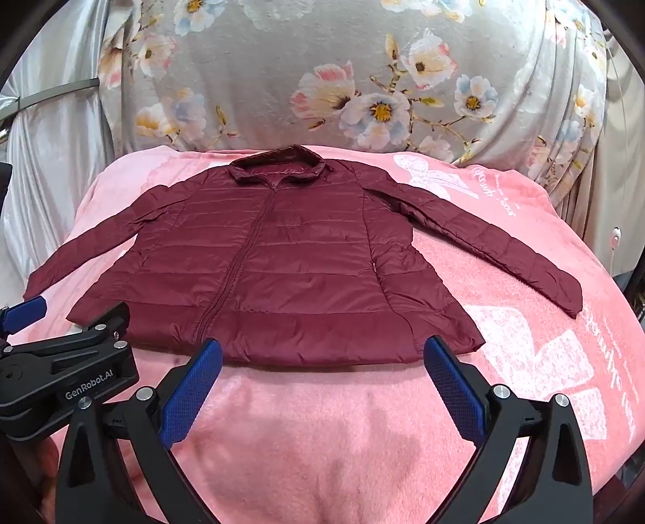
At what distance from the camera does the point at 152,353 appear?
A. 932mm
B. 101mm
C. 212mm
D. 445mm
C. 212mm

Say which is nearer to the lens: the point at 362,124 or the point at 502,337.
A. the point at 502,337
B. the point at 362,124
A. the point at 502,337

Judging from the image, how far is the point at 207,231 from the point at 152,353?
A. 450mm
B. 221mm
B. 221mm

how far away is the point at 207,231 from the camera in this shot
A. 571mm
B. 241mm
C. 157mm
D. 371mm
D. 371mm

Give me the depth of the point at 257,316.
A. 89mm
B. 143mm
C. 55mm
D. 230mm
D. 230mm

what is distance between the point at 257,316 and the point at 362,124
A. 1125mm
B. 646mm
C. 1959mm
B. 646mm

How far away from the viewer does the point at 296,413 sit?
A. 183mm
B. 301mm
A. 183mm

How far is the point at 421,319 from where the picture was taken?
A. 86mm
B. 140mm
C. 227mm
C. 227mm

